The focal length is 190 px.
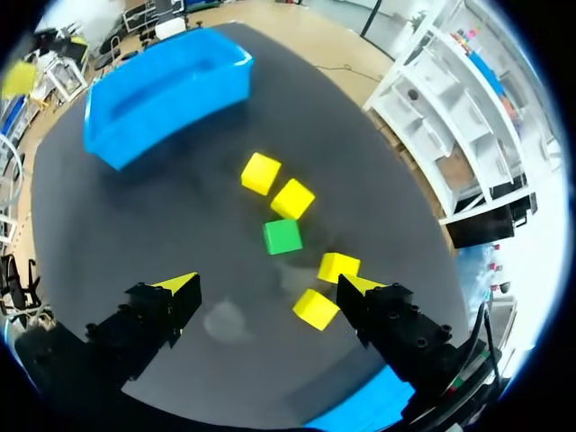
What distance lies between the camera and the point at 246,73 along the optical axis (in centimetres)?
19.3

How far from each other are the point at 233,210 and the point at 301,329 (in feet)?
0.496

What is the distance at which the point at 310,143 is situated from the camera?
0.232m

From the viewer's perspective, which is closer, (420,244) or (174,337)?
(174,337)

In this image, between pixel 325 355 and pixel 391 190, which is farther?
pixel 391 190

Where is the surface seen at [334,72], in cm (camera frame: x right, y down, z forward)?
(49.2, -118.7, 126.9)

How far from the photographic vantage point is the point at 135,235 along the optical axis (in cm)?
17.6

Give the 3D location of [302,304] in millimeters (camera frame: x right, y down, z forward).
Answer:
(25, 93, 171)

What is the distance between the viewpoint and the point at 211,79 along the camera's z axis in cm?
17.2

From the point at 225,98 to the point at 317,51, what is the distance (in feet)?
6.028

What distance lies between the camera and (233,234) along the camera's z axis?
0.636ft

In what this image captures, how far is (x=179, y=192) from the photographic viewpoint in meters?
0.197

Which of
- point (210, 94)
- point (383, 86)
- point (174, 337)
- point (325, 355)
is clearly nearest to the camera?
point (174, 337)

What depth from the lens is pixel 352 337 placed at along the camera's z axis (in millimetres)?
180

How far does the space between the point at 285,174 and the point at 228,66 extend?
0.150m

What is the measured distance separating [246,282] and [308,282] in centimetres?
6.5

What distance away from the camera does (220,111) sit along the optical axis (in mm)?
230

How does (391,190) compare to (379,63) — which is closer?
(391,190)

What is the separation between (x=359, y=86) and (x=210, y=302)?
176.5 cm

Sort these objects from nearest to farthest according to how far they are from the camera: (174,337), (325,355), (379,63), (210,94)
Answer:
1. (174,337)
2. (325,355)
3. (210,94)
4. (379,63)

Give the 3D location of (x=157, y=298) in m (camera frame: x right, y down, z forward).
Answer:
(-0.051, 0.038, 0.064)

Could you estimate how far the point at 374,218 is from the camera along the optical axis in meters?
0.219

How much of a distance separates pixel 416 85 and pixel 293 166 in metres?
1.232
